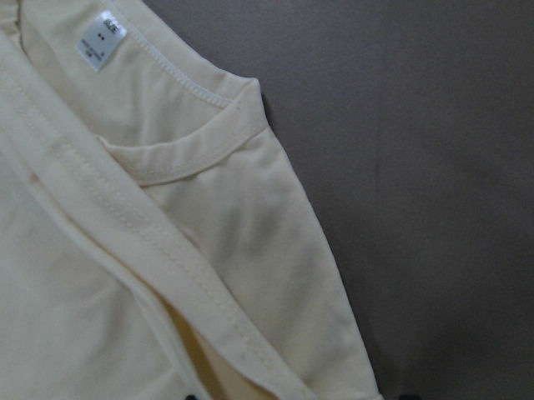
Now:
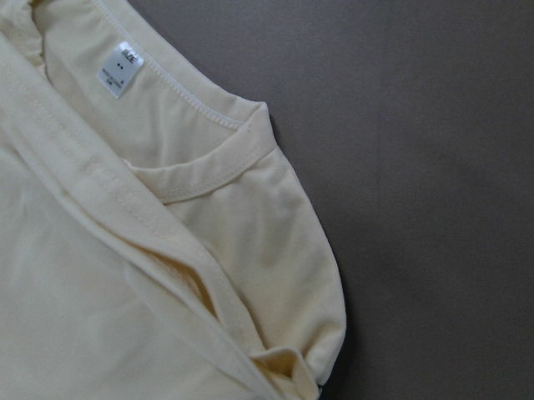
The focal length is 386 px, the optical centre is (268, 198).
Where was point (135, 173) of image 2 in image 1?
[111, 153]
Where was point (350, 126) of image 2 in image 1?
[349, 106]
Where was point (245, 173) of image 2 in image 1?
[233, 155]
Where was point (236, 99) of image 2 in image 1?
[225, 75]
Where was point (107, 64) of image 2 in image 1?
[87, 34]
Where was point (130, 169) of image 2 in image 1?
[106, 148]
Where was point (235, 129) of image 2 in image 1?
[223, 107]
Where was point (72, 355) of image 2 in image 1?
[34, 351]
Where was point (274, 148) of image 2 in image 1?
[265, 128]
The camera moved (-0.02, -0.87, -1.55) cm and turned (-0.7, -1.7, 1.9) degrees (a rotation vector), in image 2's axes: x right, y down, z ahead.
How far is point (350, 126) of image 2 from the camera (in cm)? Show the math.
Match in image 1: (349, 106)
Lens distortion: small
Corrected for the turn = (349, 106) rotated by (0.7, 1.7, -1.9) degrees = (358, 98)
Parallax in y = 98 - 126 = -28 px
Pixels from centre = 98 - 198 = -100 px
Depth = (focal length * move down - pixels from centre * move ahead) / parallax = (386 * (-0.87) - (-100) * (-1.55)) / (-28) = (-335.82 - 155) / (-28) = -490.82 / (-28) = 17.5 cm
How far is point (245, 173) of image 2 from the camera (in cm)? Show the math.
Match in image 1: (233, 155)
Lens distortion: small
Corrected for the turn = (233, 155) rotated by (0.7, 1.7, -1.9) degrees = (243, 151)
Parallax in y = 151 - 173 = -22 px
Pixels from centre = 151 - 198 = -47 px
Depth = (focal length * move down - pixels from centre * move ahead) / parallax = (386 * (-0.87) - (-47) * (-1.55)) / (-22) = (-335.82 - 72.85) / (-22) = -408.67 / (-22) = 18.6 cm
